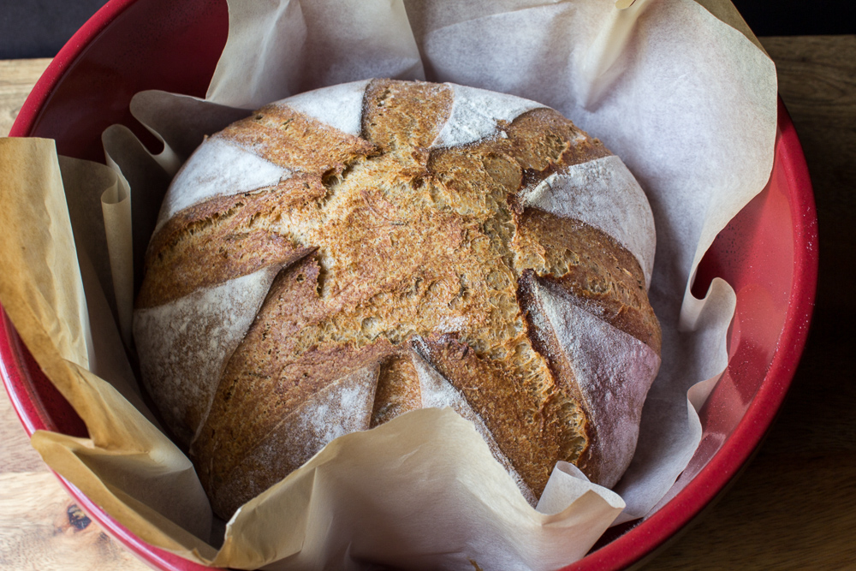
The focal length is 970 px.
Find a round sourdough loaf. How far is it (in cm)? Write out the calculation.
Location: (399, 285)
Edges: (138, 298), (647, 272)
Apparent size = sqrt((647 - 138)^2 + (298 - 272)^2) = 510 px
Physical size ≈ 21.0 cm
Depth = focal length * physical size / apparent size = 970 * 21.0 / 510 = 39.9 cm
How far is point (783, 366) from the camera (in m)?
0.37
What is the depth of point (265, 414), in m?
0.39
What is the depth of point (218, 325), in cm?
40.0
